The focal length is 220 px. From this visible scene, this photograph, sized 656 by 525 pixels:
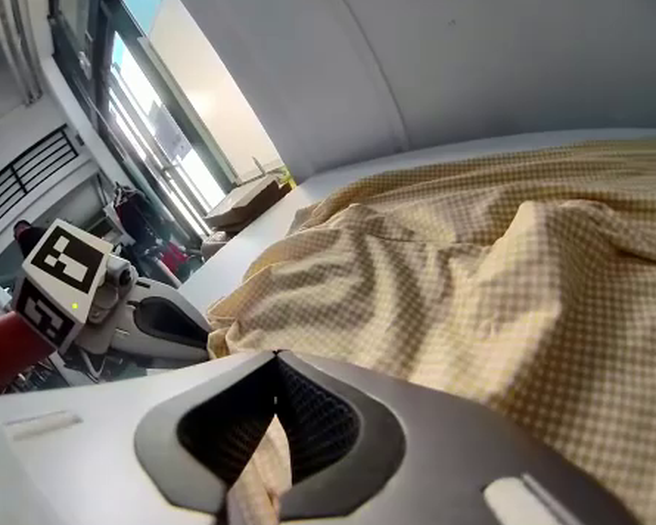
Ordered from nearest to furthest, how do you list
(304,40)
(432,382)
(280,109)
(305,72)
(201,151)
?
1. (432,382)
2. (304,40)
3. (305,72)
4. (280,109)
5. (201,151)

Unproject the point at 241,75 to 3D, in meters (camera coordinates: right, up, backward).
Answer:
(-0.230, 0.547, -0.490)

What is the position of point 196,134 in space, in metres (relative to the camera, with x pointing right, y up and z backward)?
(-0.866, 0.877, -1.202)

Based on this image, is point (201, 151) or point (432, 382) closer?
point (432, 382)

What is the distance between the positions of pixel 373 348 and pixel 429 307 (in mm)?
50

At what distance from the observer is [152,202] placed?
8.239 ft

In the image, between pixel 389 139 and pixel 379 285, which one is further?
pixel 389 139

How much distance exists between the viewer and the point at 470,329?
12.9 centimetres

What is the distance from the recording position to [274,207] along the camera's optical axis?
1.893ft

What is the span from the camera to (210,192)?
1.674 meters

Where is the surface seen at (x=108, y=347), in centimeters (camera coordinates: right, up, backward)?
(-17.7, -7.7, -12.5)

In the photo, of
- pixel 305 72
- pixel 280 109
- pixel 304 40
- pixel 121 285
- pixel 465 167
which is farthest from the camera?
pixel 280 109

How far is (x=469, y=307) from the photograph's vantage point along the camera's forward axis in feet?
0.453

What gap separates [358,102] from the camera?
0.446 metres

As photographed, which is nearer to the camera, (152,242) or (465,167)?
(465,167)

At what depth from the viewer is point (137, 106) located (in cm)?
128.9

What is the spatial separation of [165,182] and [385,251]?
266.2 cm

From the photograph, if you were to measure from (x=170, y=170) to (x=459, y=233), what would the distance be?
246.6cm

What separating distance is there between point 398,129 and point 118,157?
4.280 m

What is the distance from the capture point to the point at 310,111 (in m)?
0.510

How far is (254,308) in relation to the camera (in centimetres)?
23.4

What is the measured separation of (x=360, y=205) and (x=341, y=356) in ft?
0.561

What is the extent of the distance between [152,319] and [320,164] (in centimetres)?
58.9
